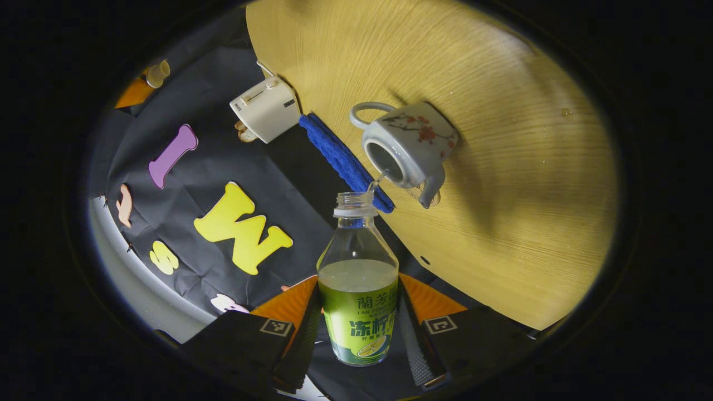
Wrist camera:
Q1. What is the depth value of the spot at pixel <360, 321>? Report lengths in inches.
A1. About 4 in from the camera.

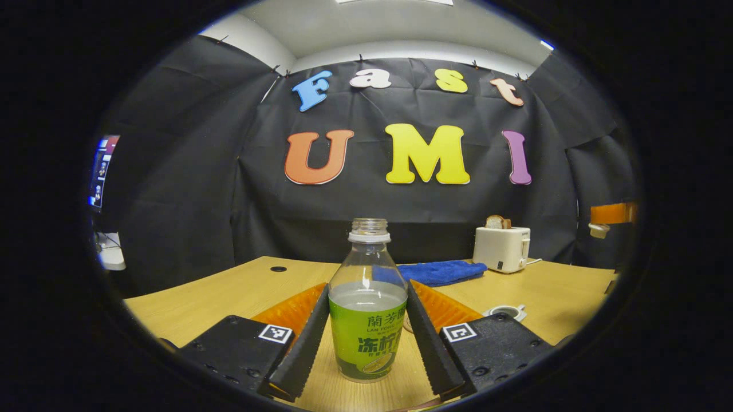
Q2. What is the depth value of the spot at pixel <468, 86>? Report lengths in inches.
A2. About 25 in from the camera.

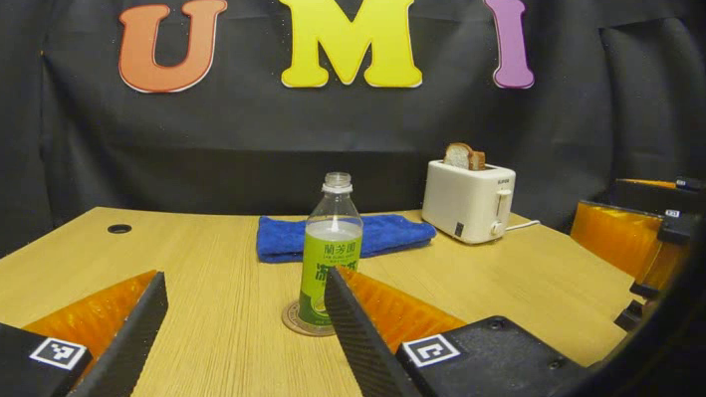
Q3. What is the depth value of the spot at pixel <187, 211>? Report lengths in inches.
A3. About 26 in from the camera.

